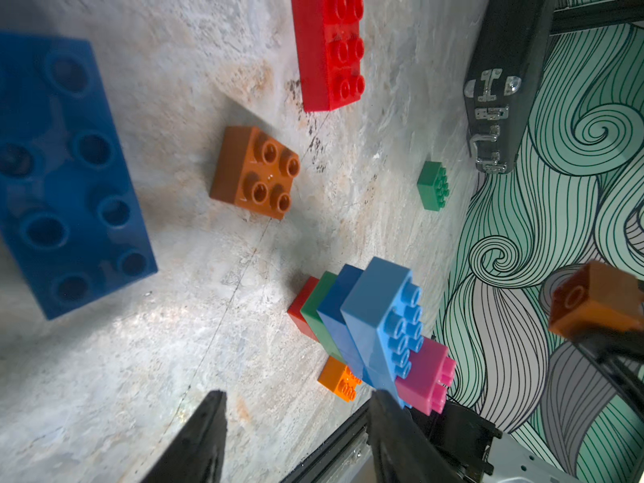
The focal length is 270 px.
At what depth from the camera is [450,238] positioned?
0.616 meters

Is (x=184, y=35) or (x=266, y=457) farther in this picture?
(x=266, y=457)

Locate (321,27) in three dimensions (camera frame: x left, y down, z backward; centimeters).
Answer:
(0.1, -9.7, -13.3)

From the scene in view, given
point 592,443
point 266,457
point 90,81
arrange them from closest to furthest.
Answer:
point 90,81 < point 266,457 < point 592,443

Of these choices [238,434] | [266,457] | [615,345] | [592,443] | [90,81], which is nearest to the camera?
[90,81]

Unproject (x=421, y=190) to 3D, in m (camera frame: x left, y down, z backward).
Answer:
(-0.125, -0.060, -0.362)

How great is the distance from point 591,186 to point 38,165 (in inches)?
34.50

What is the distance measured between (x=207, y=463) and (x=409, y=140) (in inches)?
11.91

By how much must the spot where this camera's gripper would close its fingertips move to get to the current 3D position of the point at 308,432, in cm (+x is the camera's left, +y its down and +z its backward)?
(0.6, 12.6, -17.2)

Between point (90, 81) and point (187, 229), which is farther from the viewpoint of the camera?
point (187, 229)

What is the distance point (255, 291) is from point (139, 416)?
79mm

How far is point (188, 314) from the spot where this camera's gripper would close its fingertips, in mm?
68

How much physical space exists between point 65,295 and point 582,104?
918 mm

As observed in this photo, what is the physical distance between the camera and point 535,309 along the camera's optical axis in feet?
2.233

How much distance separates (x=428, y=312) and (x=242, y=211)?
0.582m

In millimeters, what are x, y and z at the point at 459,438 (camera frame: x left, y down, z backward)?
(-198, 269, -407)

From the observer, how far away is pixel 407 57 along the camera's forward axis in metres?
0.253

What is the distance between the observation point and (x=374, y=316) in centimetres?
12.2

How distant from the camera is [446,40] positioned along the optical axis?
1.045 feet

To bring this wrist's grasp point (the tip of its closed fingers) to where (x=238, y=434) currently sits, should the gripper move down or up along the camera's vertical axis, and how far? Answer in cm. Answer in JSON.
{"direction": "down", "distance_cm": 7.2}

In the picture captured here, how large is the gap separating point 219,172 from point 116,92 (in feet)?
0.146

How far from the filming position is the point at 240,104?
125 millimetres

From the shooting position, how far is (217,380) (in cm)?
15.2

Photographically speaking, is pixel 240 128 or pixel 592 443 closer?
pixel 240 128

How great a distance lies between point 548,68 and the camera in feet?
2.260

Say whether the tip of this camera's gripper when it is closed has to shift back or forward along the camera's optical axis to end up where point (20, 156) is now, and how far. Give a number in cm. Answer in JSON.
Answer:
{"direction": "back", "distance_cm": 3.7}

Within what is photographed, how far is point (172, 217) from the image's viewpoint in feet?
0.361
